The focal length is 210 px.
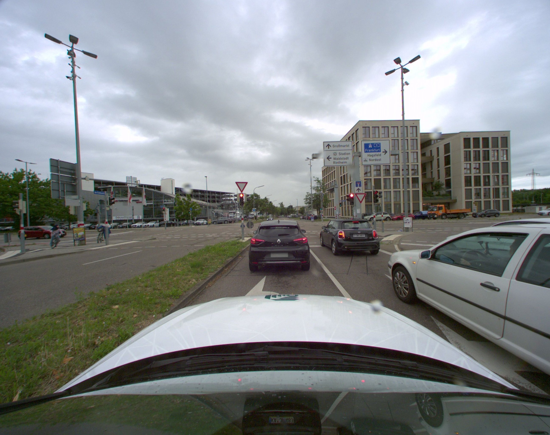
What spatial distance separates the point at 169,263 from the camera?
23.3 ft

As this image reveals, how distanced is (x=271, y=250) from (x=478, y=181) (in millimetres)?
77187

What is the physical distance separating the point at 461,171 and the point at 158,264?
7626cm

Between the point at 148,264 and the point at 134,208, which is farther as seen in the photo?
the point at 134,208

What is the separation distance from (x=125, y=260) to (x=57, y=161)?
13.7 m

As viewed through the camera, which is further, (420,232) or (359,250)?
(420,232)

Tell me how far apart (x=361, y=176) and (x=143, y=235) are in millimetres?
51823

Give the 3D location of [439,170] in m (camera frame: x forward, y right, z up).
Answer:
(65.44, 51.13, 14.37)

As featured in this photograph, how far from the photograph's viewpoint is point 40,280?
18.0ft

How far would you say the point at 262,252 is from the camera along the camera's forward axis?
5482 millimetres

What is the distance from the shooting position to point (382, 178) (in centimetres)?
5611

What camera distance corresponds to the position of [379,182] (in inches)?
2213

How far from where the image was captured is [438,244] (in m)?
2.98

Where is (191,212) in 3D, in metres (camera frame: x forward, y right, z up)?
(40.68, -17.33, 0.81)

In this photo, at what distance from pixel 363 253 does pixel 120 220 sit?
234ft

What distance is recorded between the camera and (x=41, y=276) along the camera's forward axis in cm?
603

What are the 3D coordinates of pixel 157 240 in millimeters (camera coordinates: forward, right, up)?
(15785, -9325, -1853)

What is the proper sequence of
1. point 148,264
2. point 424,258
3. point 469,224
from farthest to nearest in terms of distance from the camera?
point 469,224, point 148,264, point 424,258

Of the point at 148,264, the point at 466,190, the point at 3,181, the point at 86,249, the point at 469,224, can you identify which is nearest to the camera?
the point at 148,264

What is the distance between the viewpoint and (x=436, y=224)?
24282 millimetres

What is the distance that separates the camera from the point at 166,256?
27.8ft

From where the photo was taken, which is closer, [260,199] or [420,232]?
[420,232]

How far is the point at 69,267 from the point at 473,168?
80667mm
